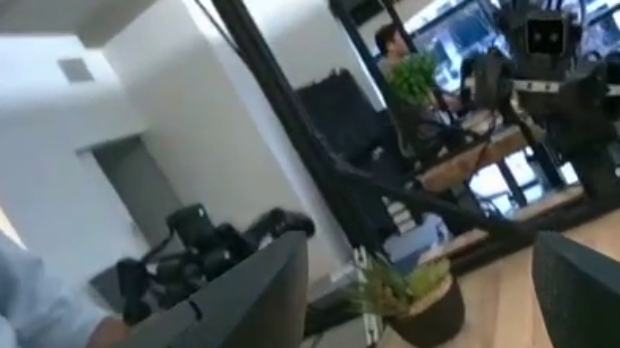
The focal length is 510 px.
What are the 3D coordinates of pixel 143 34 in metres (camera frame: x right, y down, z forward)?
(-1.266, -1.084, 4.177)

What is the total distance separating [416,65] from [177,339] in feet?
6.456

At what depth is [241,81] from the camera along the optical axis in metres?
3.912

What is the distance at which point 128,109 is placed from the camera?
4365 millimetres

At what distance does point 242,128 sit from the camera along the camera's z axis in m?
3.969

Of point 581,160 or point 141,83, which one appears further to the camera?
point 141,83

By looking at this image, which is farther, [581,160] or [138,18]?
[138,18]

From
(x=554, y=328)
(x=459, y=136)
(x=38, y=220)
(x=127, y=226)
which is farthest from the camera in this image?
(x=127, y=226)

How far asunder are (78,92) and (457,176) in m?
3.266

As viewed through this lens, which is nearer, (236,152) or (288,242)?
(288,242)

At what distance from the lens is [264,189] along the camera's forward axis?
13.077 feet

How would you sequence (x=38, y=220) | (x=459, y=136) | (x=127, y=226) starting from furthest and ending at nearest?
(x=127, y=226) > (x=38, y=220) > (x=459, y=136)

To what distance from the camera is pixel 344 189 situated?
82.8cm

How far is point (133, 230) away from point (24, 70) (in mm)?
1324

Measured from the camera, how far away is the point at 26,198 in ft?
11.323

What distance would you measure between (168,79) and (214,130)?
0.541 m

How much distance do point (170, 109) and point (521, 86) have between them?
3912 millimetres

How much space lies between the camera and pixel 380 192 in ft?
2.617

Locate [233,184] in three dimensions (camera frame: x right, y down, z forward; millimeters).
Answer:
(-570, 75, 4098)

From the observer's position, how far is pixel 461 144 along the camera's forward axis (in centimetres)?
188.6

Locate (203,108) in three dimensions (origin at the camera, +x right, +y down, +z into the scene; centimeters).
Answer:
(-79.2, -50.3, 407.8)

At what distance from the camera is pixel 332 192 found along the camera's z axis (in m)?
0.831

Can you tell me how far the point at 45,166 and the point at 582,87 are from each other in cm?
371.5
